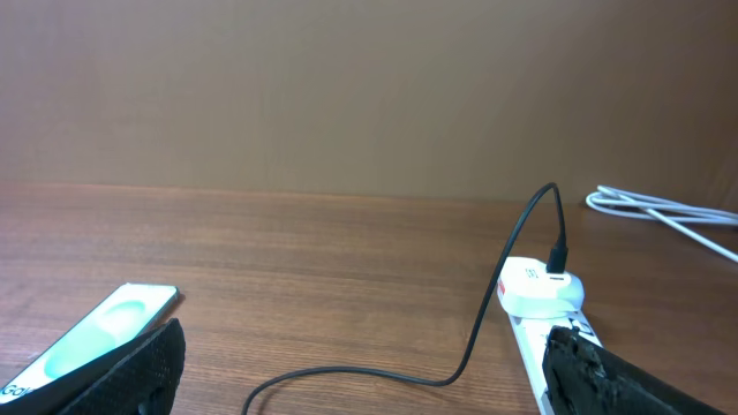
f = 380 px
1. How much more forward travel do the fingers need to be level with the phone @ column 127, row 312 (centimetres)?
Around 21.2cm to go.
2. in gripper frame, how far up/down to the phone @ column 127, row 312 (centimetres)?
It's 17.4cm down in the gripper's frame.
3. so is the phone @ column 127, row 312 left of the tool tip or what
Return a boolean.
True
